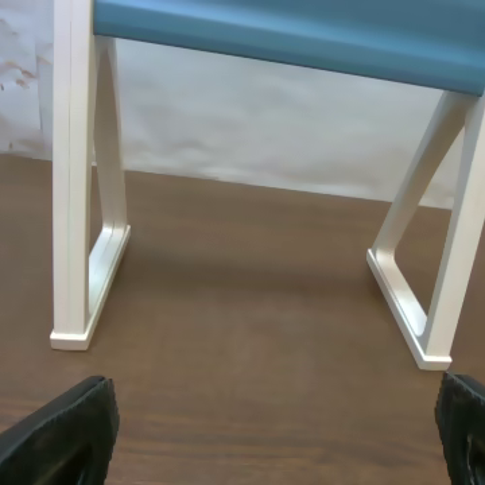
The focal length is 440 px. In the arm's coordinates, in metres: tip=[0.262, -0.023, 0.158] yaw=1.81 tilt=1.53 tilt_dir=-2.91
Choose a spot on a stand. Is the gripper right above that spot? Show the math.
Stand: pixel (280, 39)
Going straight down, the gripper lands: below the picture
Offset right in the picture ≈ -0.010 m
Offset up in the picture ≈ 0.238 m
Picture right, in the arm's axes = (cos(yaw), sin(yaw)) = (cos(1.81), sin(1.81)) = (-0.237, 0.972)
Picture up, in the arm's axes = (-sin(yaw), cos(yaw)) = (-0.972, -0.237)
Move = offset right · picture right + offset up · picture up = -0.010 · (-0.237, 0.972) + 0.238 · (-0.972, -0.237) = (-0.229, -0.066) m
Target = tip + move = (0.262, -0.023) + (-0.229, -0.066) = (0.033, -0.089) m
Length of the move = √((-0.229)² + (-0.066)²) = 0.238 m
Lined up (within 0.02 m)? 0.238 ≥ 0.02, so no
